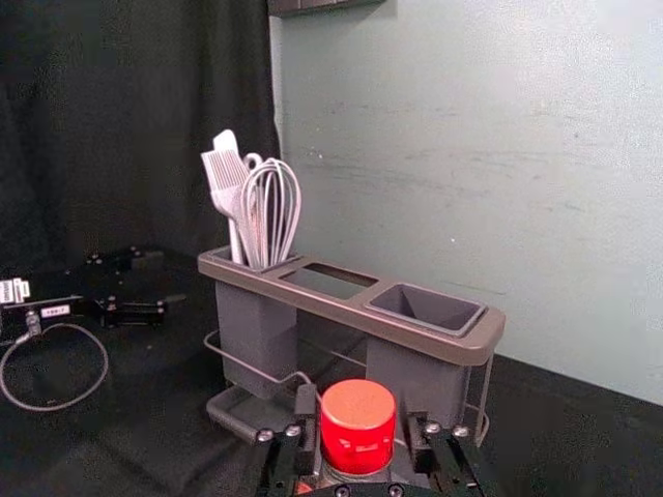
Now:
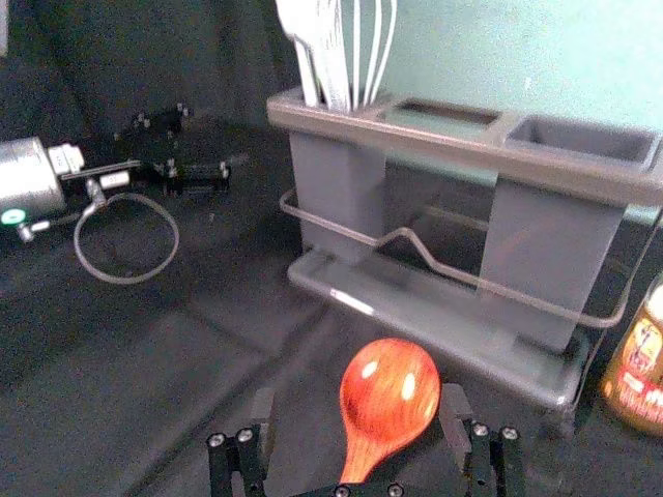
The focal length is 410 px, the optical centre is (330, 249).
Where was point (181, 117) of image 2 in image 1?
[133, 258]
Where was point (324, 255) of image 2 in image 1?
[243, 390]
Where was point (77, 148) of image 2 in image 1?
[26, 282]
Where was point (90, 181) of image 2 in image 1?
[31, 312]
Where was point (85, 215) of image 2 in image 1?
[17, 344]
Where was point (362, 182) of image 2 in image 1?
[272, 327]
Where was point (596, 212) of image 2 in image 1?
[434, 365]
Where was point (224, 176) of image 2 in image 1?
[159, 313]
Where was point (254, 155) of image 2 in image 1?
[202, 291]
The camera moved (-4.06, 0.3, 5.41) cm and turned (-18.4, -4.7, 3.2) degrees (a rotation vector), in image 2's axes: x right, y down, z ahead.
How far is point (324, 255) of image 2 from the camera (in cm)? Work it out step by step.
In image 1: (243, 390)
Lens distortion: small
Without the rotation = (243, 390) rotated by (18.4, 4.7, -3.2) degrees = (286, 256)
Shift in x = 286 - 324 = -38 px
Pixels from centre = 286 - 330 = -44 px
Depth = (focal length · move right - pixels from centre · move ahead) / shift = (410 · (-4.06) - (-44) · 5.41) / (-38) = (-1664.6 - (-238.04)) / (-38) = -1426.56 / (-38) = 37.5 cm
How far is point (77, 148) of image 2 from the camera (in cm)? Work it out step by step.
In image 1: (26, 282)
Lens distortion: small
Without the rotation = (26, 282) rotated by (18.4, 4.7, -3.2) degrees = (69, 166)
Shift in y = 166 - 148 = 18 px
Pixels from centre = 166 - 249 = -83 px
Depth = (focal length · move down - pixels from centre · move ahead) / shift = (410 · 0.3 - (-83) · 5.41) / 18 = (123 - (-449.03)) / 18 = 572.03 / 18 = 31.8 cm
